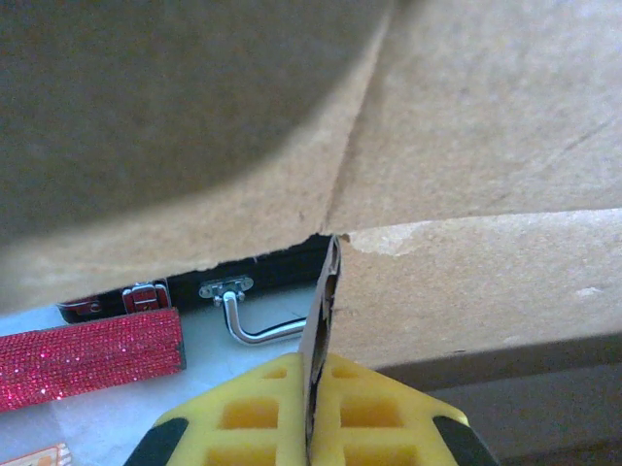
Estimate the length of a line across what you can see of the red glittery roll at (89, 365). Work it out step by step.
True span ~ 3.6 cm
Opposite edges: (82, 324), (94, 390)
Span in pixels = sqrt((94 - 82)**2 + (390 - 324)**2) = 67 px
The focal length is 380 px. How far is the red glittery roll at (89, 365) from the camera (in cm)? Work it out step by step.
Depth = focal length * true span / span in pixels = 380 * 3.6 / 67 = 20.4 cm
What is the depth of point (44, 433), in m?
0.199
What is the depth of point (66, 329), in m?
0.204
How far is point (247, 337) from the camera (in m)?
0.243
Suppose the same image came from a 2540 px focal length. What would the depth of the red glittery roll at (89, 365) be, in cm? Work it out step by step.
Depth = focal length * true span / span in pixels = 2540 * 3.6 / 67 = 136.5 cm
